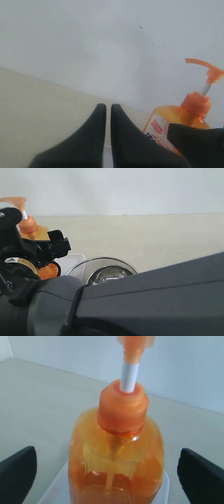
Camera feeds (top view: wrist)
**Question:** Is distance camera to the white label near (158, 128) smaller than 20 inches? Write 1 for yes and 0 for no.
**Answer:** 1

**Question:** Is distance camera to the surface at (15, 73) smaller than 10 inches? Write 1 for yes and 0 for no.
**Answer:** 0

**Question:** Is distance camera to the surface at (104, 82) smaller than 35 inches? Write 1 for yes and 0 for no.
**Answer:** 1

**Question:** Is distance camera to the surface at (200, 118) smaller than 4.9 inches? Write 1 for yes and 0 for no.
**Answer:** 0

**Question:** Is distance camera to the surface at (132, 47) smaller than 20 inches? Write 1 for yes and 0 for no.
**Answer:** 0

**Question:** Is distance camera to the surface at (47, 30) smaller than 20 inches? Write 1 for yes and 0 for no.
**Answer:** 0

